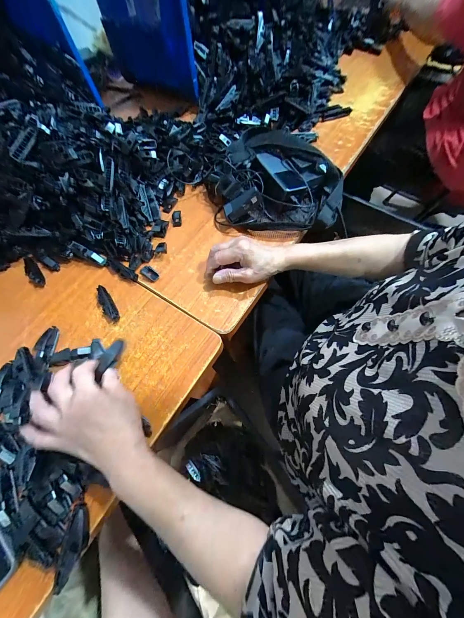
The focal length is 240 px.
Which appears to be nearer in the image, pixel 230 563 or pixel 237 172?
pixel 230 563

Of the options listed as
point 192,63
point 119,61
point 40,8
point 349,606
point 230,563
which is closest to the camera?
point 349,606

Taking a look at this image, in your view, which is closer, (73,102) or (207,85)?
(73,102)

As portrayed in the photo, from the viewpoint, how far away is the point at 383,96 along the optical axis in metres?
0.704

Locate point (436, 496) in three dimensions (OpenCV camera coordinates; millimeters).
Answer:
(113, 104, 131)

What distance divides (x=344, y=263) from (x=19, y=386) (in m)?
0.552

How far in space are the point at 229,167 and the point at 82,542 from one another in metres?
0.602

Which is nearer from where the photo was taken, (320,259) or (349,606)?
(349,606)

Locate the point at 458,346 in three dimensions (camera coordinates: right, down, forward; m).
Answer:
(0.153, 0.025, 0.159)

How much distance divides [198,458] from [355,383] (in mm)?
653

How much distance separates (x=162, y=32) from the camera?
1.720ft

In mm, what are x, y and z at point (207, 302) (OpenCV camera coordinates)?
(-42, -12, 413)

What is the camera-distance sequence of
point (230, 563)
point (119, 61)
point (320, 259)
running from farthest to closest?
point (119, 61), point (320, 259), point (230, 563)

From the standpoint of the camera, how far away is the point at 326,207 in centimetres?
44.9

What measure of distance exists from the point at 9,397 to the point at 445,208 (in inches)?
54.33

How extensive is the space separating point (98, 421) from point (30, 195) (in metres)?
0.446

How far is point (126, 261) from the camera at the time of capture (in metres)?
0.460

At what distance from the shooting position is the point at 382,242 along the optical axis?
395 mm

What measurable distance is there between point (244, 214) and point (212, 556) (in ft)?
1.614

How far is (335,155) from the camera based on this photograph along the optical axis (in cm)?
57.3

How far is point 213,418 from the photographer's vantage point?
2.181 feet

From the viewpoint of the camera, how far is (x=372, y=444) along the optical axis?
7.12 inches

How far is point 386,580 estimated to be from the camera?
129mm
